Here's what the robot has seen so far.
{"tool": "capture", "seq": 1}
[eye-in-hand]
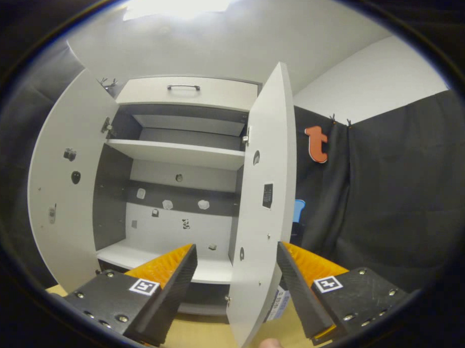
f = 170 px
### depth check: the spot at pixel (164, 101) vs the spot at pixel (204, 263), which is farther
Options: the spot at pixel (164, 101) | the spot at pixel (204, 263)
the spot at pixel (204, 263)

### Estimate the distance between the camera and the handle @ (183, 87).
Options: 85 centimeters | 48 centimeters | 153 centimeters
48 centimeters

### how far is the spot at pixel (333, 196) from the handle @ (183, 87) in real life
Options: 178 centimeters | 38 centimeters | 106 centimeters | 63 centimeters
106 centimeters

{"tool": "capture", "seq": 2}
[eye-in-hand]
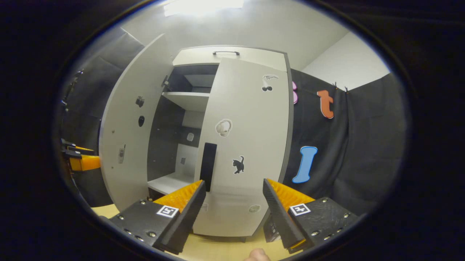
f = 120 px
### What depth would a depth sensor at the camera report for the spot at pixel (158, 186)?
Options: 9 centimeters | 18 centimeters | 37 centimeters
37 centimeters

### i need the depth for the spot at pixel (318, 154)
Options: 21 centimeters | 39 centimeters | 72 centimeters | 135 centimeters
72 centimeters

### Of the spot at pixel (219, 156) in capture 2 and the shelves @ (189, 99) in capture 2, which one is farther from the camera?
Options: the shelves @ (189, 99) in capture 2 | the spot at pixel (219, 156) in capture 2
the shelves @ (189, 99) in capture 2

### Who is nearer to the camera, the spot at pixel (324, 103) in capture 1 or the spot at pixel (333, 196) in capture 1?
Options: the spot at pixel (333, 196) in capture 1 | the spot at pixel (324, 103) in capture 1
the spot at pixel (333, 196) in capture 1

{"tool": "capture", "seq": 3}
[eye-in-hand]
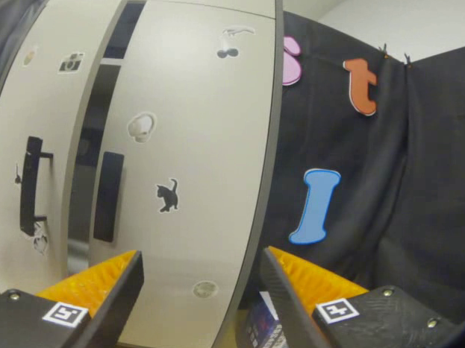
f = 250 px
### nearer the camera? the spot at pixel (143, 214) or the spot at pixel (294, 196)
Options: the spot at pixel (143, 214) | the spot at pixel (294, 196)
the spot at pixel (143, 214)

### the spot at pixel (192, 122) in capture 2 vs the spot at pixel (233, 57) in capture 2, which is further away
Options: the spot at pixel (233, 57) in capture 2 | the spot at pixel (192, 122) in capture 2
the spot at pixel (192, 122) in capture 2

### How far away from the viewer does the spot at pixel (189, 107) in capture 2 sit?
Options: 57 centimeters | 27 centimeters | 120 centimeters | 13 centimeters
57 centimeters

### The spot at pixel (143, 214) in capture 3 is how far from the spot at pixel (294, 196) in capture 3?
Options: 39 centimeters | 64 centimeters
64 centimeters

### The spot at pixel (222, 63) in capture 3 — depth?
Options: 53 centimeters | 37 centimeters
37 centimeters

